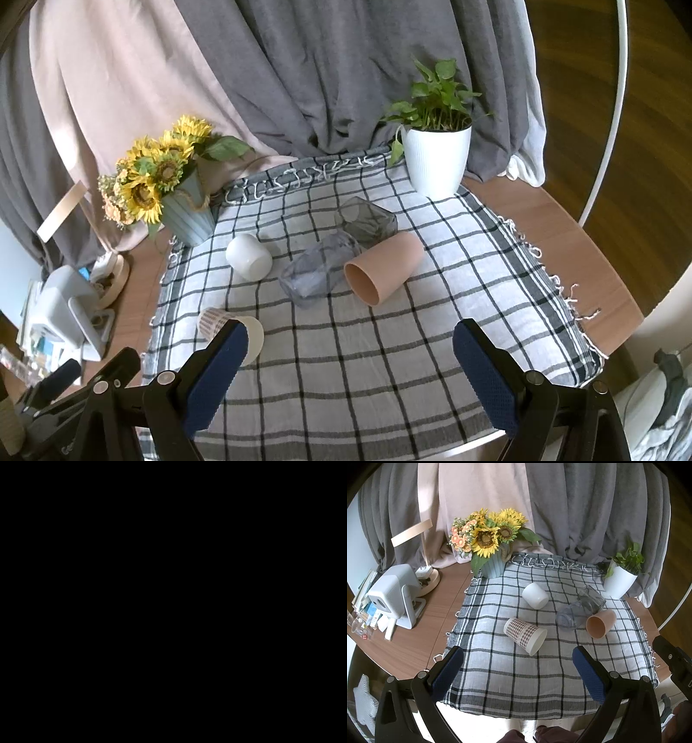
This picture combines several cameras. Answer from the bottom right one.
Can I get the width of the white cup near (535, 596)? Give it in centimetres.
Approximately 8 centimetres.

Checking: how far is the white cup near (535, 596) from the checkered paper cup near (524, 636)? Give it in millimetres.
I'd say 142 millimetres.

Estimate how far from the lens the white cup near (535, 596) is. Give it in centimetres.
Close to 39 centimetres.

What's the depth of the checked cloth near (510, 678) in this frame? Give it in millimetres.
Maybe 281 millimetres.

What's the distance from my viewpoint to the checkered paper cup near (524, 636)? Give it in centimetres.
The checkered paper cup near (524, 636) sits about 29 centimetres away.

